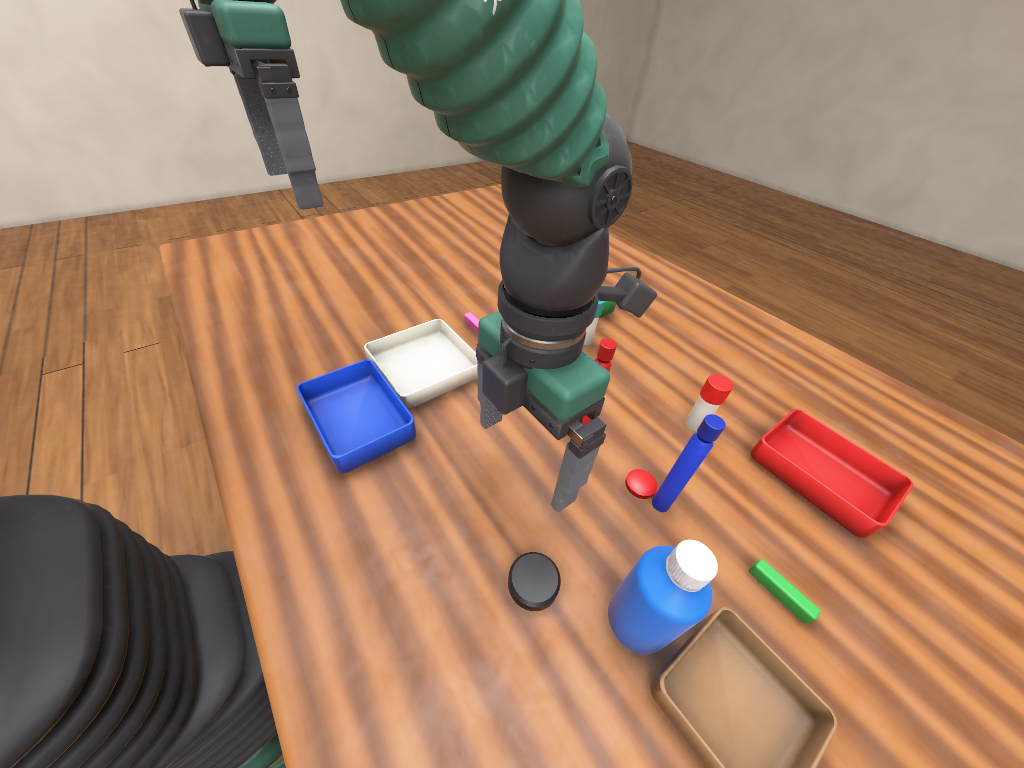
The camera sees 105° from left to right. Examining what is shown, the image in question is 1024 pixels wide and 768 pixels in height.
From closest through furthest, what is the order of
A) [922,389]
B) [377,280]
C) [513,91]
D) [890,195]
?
1. [513,91]
2. [377,280]
3. [922,389]
4. [890,195]

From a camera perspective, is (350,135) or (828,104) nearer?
(350,135)

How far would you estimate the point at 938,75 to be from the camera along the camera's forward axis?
2.842 metres

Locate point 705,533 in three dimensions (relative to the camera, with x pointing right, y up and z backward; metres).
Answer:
(0.212, -0.164, -0.428)

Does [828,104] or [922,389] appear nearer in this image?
[922,389]

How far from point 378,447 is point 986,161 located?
4.604 metres

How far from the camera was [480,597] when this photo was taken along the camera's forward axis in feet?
1.207

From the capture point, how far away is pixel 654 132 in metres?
4.666

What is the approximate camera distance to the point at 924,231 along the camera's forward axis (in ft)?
10.482

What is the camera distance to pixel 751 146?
12.902ft

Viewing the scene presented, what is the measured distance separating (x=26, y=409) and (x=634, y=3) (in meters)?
5.555

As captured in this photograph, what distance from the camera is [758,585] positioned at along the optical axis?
0.392 metres

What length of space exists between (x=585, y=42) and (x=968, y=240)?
15.205 feet

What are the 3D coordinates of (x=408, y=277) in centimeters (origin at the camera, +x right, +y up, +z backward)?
(-20.4, 21.0, -77.1)

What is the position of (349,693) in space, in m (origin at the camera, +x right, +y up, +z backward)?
(-0.130, -0.247, -0.312)

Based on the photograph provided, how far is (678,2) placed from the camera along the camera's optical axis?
3.966m

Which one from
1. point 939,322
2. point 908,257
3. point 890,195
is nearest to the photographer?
point 939,322

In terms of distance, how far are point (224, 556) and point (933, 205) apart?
4845mm

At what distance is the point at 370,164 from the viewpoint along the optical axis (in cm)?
337.4

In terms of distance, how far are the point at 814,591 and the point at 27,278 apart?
3333 millimetres

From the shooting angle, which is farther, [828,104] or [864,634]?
[828,104]

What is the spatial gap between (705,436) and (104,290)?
282.9 cm

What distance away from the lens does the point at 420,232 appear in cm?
91.9
